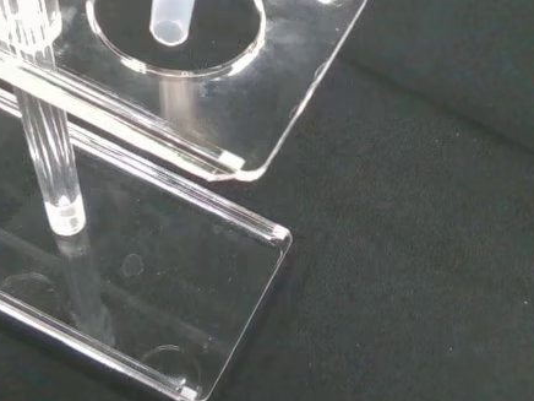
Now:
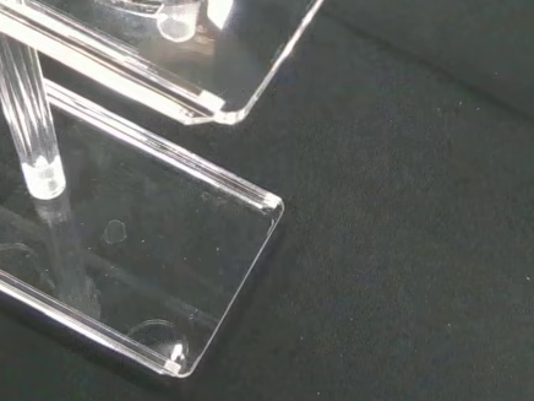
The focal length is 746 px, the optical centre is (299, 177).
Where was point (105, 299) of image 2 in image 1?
[121, 328]
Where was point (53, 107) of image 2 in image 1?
[74, 148]
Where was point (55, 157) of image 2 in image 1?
[77, 197]
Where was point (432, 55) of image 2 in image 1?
[430, 88]
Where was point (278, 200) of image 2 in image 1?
[286, 232]
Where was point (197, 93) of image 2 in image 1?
[218, 153]
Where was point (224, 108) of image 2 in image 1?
[244, 167]
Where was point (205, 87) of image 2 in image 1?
[225, 147]
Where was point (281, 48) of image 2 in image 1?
[293, 111]
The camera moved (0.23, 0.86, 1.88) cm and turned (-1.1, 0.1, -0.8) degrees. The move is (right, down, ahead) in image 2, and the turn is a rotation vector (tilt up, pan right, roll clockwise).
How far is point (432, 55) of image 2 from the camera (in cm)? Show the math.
Same point in image 1: (430, 88)
Lens distortion: small
With the camera's turn undone = (430, 88) rotated by (1.1, -0.1, 0.8) degrees = (430, 75)
Parallax in y = 75 − 55 = 20 px
Pixels from centre = 75 − 177 = -102 px
Depth = (focal length × move down − pixels from centre × move ahead) ÷ parallax = (746 × 0.86 − (-102) × 1.88) ÷ 20 = (641.56 − (-191.76)) ÷ 20 = 833.32 ÷ 20 = 41.7 cm
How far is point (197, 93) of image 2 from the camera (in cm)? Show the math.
Same point in image 1: (218, 153)
Lens distortion: small
With the camera's turn undone = (218, 153) rotated by (1.1, -0.1, 0.8) degrees = (217, 138)
Parallax in y = 138 − 93 = 45 px
Pixels from centre = 138 − 177 = -39 px
Depth = (focal length × move down − pixels from centre × move ahead) ÷ parallax = (746 × 0.86 − (-39) × 1.88) ÷ 45 = (641.56 − (-73.32)) ÷ 45 = 714.88 ÷ 45 = 15.9 cm
